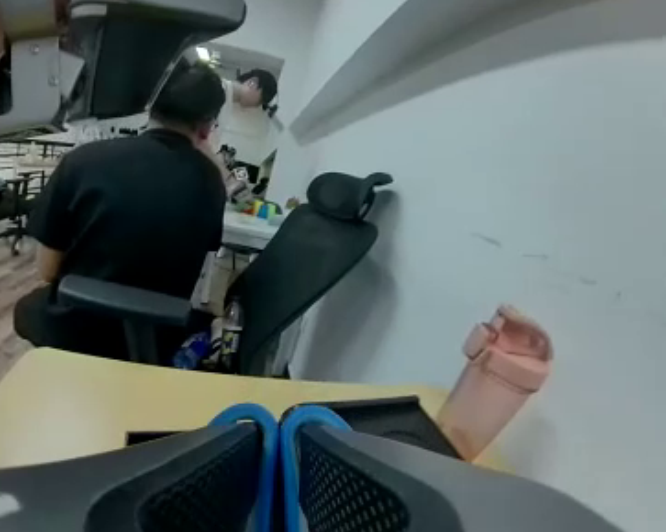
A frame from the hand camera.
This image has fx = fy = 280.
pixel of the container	(408, 421)
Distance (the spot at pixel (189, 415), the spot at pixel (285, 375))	102.7 cm
